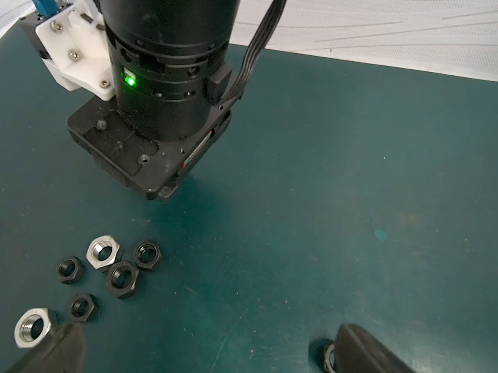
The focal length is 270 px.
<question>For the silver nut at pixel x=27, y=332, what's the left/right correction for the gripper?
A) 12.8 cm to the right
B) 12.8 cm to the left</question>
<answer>B) 12.8 cm to the left</answer>
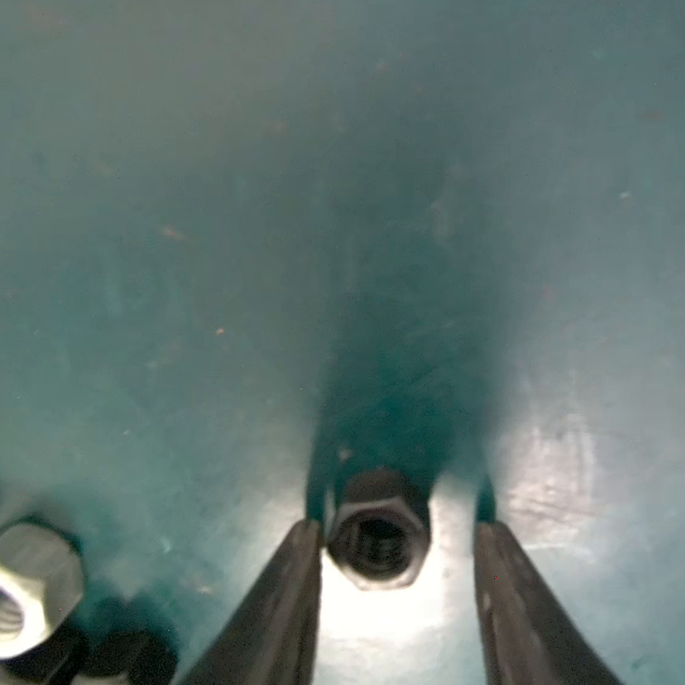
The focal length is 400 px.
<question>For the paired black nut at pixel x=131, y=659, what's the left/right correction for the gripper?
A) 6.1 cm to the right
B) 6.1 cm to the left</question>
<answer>B) 6.1 cm to the left</answer>
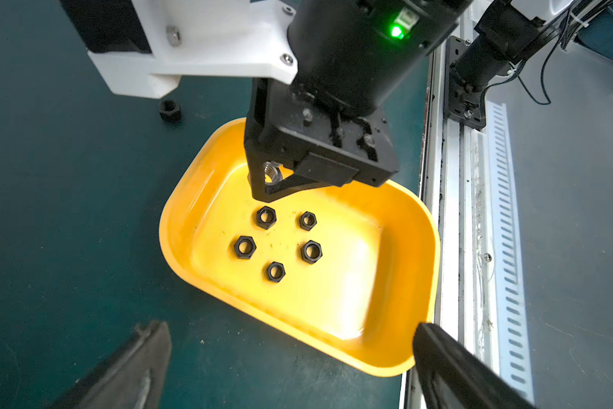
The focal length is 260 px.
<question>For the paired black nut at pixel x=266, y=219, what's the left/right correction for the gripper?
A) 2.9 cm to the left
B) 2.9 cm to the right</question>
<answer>A) 2.9 cm to the left</answer>
